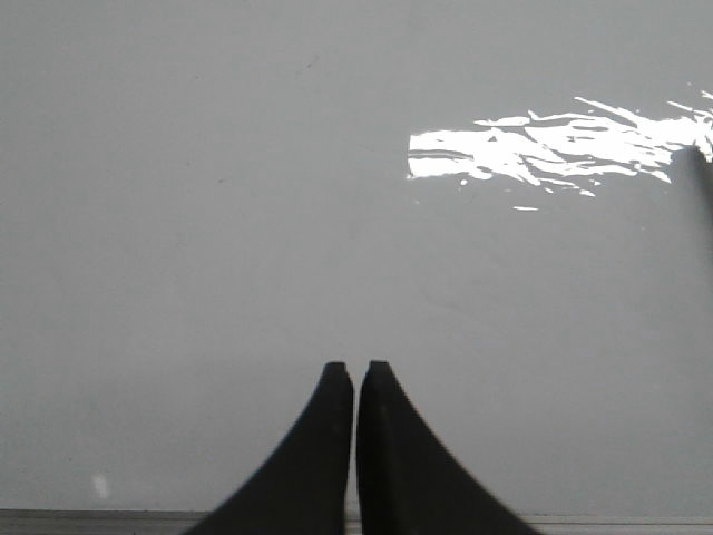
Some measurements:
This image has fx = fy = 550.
Identify whichever of point <221, 352> and point <314, 461> lies farther from the camera. Answer: point <221, 352>
Looking at this photo, what's the depth of point <156, 498>? Answer: 20.4 cm
Depth reading at point <478, 229>? Answer: 23.5 cm
Is point <304, 489> or is point <363, 278> the farther one from the camera? Answer: point <363, 278>
How far from the camera would you say point <391, 163> is? Answer: 24.5 cm
